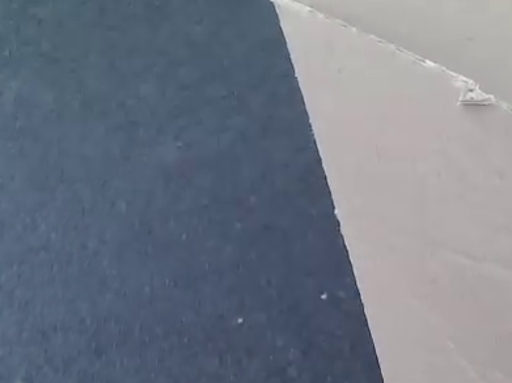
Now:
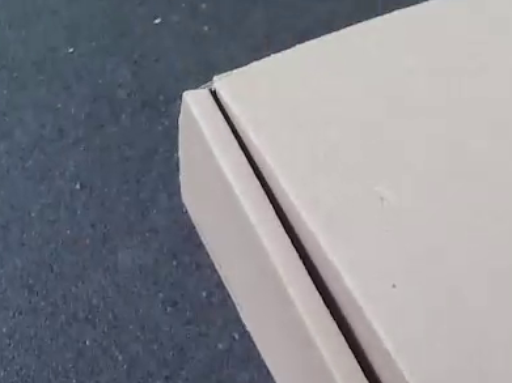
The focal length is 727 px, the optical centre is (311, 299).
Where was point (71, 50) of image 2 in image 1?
[240, 320]
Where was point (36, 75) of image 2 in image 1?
[205, 343]
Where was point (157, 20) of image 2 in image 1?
[324, 295]
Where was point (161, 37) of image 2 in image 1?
[327, 314]
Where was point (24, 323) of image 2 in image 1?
out of view
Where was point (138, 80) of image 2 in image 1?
[306, 360]
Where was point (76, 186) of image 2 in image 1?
out of view
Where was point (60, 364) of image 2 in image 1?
out of view
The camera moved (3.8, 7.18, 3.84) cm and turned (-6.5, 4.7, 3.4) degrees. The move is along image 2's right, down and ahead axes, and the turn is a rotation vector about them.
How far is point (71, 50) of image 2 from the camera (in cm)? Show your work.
Same point in image 1: (240, 320)
Lens distortion: too large to triangulate
Depth by eye ≈ 24.2 cm
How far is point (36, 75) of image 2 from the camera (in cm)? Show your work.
Same point in image 1: (205, 343)
Lens distortion: too large to triangulate
Depth by eye ≈ 23.8 cm
